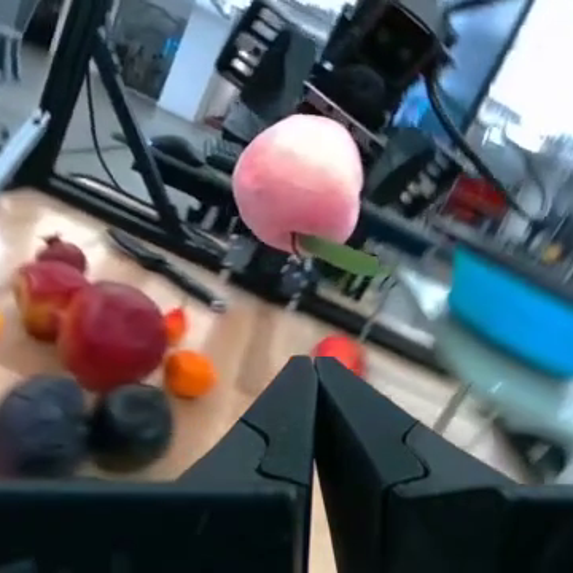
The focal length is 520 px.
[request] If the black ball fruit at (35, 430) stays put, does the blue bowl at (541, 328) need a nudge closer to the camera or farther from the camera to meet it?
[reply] closer
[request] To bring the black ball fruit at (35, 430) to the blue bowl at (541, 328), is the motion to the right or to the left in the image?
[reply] right
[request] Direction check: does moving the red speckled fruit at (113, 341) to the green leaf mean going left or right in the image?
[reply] right
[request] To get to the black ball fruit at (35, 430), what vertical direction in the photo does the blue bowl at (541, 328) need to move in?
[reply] down
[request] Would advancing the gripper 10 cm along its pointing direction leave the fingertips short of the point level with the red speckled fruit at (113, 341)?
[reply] yep
